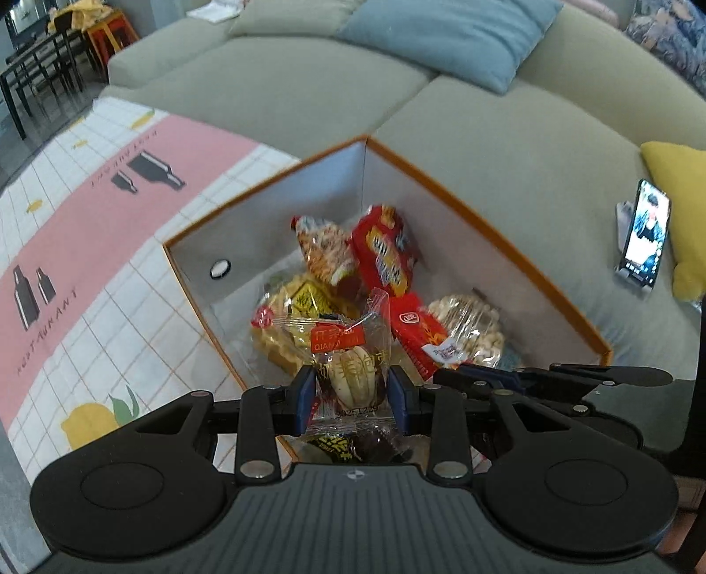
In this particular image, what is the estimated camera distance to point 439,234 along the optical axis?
0.970 feet

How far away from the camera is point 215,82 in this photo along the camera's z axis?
1.912 ft

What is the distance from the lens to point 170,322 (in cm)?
31.7

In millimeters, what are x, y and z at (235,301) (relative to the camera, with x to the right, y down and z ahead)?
(-124, 6, 328)

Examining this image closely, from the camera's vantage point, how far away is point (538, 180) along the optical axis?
0.427 metres

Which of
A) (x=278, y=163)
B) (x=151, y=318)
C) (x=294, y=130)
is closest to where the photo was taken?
(x=151, y=318)

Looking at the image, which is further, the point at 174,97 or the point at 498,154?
the point at 174,97

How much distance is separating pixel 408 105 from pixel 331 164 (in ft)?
1.112

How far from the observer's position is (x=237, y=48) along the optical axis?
0.681 meters

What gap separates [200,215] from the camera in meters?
0.390

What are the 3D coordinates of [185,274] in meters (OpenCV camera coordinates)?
(-0.147, -0.018, 0.261)

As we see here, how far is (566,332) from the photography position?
0.225m

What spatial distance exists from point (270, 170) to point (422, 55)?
1.503ft

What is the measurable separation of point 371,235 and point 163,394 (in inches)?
9.97

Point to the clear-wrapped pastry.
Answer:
(353, 375)

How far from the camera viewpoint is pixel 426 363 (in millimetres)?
225

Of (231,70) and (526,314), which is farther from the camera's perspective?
(231,70)

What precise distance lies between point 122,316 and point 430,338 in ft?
1.112
